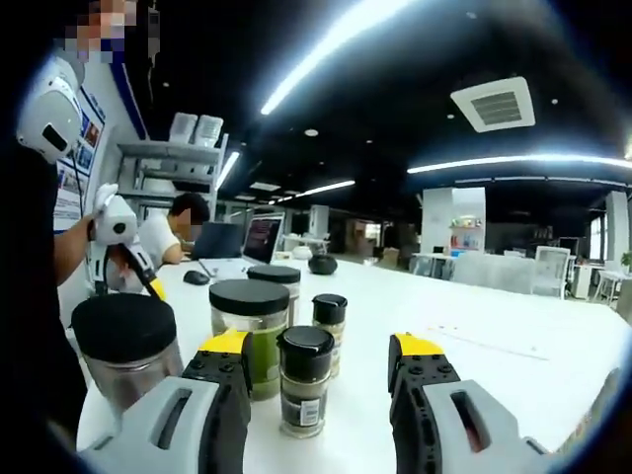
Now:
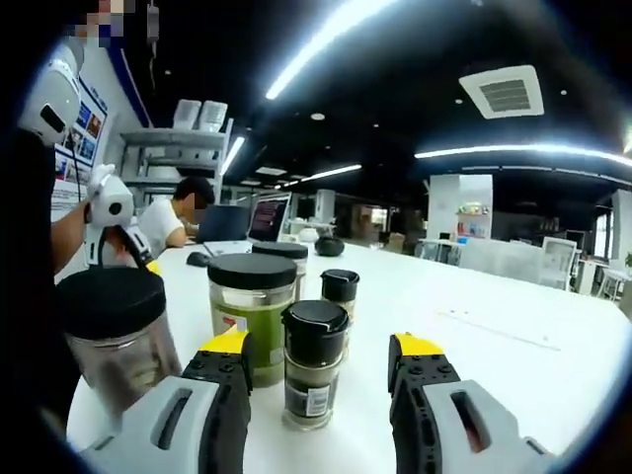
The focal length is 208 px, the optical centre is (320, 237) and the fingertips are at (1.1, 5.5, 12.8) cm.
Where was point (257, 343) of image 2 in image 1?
[255, 360]
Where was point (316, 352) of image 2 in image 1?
[307, 370]
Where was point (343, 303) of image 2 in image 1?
[332, 326]
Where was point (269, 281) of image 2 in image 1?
[264, 308]
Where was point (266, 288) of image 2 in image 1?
[262, 314]
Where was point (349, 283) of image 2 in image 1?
[338, 308]
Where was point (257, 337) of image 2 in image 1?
[255, 355]
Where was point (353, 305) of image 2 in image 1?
[342, 327]
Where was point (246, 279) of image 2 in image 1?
[244, 306]
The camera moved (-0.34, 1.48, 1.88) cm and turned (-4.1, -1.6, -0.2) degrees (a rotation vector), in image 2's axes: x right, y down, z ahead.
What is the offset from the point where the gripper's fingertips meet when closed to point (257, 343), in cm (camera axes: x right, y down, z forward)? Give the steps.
In image 1: (255, 360)
Lens distortion: too large to triangulate
Depth ≈ 15.3 cm
Right of the camera ≈ -5.3 cm
Down from the camera ≈ 8.8 cm
From the fingertips = (right, down, depth) - fingertips = (-5.3, 8.8, 15.3) - (1.1, 5.5, 12.8) = (-6.4, 3.3, 2.5) cm
Would closing now pinch that exact spot? no
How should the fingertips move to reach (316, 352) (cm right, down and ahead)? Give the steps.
In image 1: (307, 370)
Lens distortion: too large to triangulate
Depth ≈ 10.8 cm
Right of the camera ≈ -0.2 cm
Down from the camera ≈ 6.7 cm
From the fingertips = (right, down, depth) - fingertips = (-0.2, 6.7, 10.8) - (1.1, 5.5, 12.8) = (-1.3, 1.2, -2.0) cm
Would closing now pinch that exact spot? maybe
